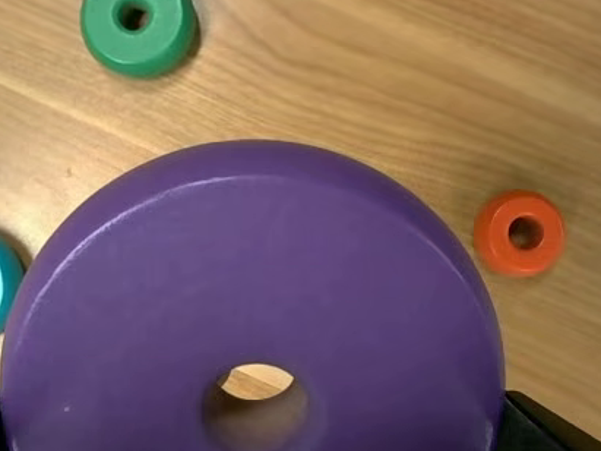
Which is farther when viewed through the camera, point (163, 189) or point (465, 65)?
point (465, 65)

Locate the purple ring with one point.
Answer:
[133,302]

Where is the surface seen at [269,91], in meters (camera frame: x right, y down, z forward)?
(-0.017, -0.071, 0.299)

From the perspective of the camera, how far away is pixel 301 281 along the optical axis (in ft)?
0.26

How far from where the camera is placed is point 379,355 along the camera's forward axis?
0.271 feet

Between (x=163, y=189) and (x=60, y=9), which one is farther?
(x=60, y=9)

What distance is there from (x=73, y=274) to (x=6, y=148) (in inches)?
10.09

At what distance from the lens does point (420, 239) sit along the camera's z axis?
0.258 feet

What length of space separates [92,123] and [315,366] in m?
0.25

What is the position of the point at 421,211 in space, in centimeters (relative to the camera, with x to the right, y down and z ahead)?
(1.7, -0.2, 8.3)

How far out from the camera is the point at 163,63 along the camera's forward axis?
0.28 meters

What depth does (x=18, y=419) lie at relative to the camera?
0.08 meters

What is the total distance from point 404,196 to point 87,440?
0.192ft

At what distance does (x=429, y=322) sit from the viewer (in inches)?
3.22

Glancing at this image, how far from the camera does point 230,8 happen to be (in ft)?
0.97

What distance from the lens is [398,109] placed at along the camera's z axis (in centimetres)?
30.3

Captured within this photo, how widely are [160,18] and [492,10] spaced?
17.3 cm

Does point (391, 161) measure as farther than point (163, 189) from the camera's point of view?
Yes
